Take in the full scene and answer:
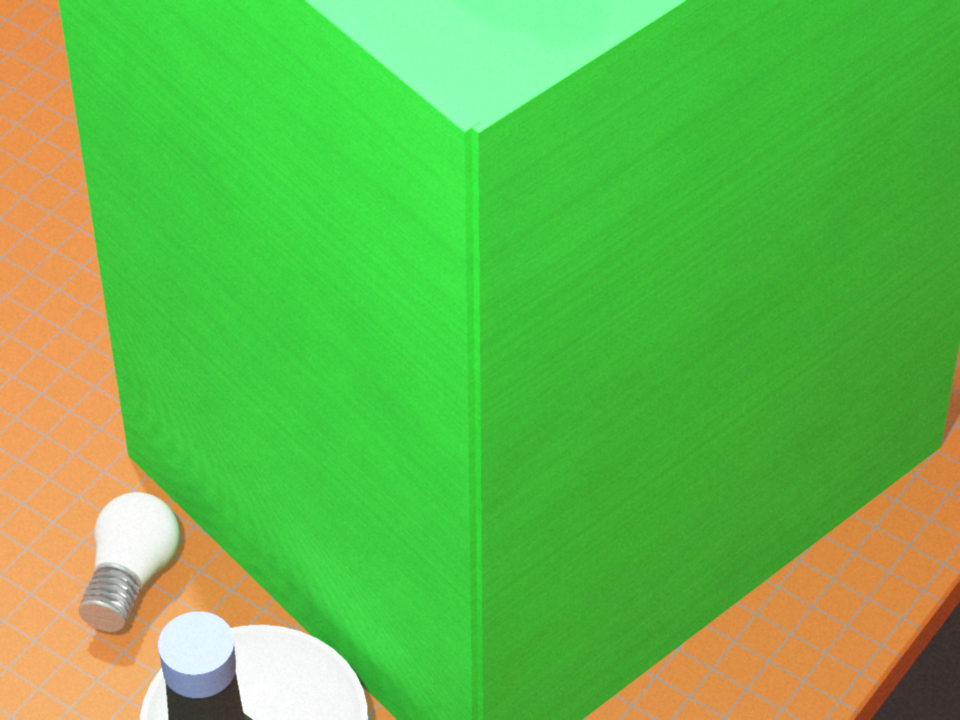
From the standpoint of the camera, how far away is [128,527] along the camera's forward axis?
1578mm

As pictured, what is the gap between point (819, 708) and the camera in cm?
155.5

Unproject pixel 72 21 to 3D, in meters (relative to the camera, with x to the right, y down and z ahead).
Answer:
(-0.186, -0.154, 1.398)

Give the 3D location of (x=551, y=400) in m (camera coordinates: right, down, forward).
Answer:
(0.031, 0.017, 1.324)

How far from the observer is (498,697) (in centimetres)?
146.8

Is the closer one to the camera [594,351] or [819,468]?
[594,351]

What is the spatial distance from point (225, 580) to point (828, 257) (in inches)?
15.08

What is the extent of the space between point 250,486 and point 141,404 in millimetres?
96

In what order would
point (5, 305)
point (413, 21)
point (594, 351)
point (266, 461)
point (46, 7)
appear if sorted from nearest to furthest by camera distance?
1. point (413, 21)
2. point (594, 351)
3. point (266, 461)
4. point (5, 305)
5. point (46, 7)

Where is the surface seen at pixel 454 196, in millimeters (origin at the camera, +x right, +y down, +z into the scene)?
(-10, -64, 1192)

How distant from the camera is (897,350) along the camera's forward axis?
1.544m

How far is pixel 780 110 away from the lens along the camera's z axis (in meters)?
1.309

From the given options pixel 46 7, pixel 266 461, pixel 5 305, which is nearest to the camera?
pixel 266 461

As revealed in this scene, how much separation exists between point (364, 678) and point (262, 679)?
52 mm

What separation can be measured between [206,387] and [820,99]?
36.0 cm

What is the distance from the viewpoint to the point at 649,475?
1435 mm

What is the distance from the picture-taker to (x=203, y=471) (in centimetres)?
158.0

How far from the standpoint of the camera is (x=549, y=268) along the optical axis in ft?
4.117

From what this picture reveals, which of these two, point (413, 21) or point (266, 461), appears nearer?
point (413, 21)

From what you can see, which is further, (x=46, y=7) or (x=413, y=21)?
(x=46, y=7)

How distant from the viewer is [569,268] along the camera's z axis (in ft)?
4.154

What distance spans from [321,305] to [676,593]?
289 millimetres

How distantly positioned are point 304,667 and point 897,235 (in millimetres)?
370
